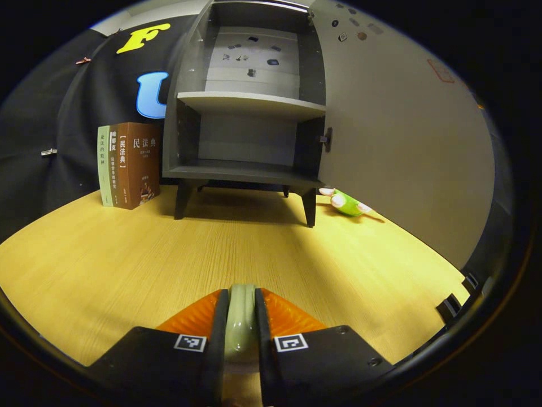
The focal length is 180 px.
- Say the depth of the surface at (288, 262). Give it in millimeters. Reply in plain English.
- It's about 301 mm away.
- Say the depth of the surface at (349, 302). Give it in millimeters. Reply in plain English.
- It's about 214 mm away.
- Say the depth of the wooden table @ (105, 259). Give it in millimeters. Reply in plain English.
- It's about 195 mm away.
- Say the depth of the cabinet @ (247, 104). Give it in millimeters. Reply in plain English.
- It's about 366 mm away.
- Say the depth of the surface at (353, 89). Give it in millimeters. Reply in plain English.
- It's about 241 mm away.
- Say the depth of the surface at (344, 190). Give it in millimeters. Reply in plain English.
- It's about 298 mm away.
